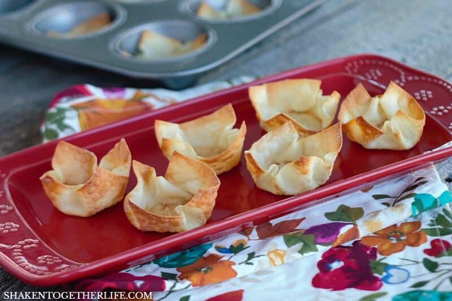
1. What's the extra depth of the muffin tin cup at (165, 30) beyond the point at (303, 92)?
That's about 5.0 in.
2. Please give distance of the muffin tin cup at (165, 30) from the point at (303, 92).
Estimated: 6.3 in.
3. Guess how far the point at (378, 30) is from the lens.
Close to 26.2 in.
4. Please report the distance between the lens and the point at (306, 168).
The point at (306, 168) sits about 17.8 in away.
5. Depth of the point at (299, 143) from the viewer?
That's 19.0 in.
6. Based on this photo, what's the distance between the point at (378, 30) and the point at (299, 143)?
Approximately 8.4 in.
